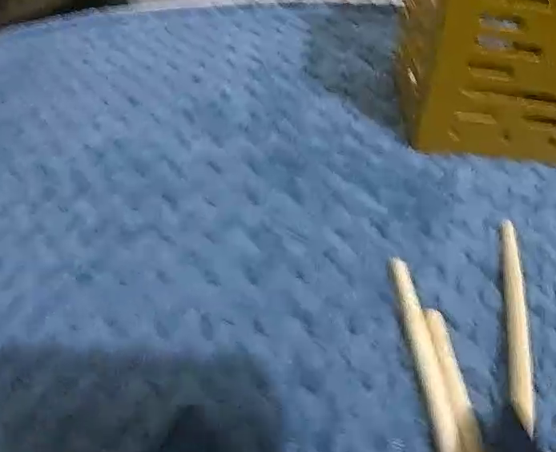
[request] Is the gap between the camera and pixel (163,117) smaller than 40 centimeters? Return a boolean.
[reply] True
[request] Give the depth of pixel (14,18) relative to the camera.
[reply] 79.5 centimeters
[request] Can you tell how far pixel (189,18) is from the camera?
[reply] 30.8 centimeters
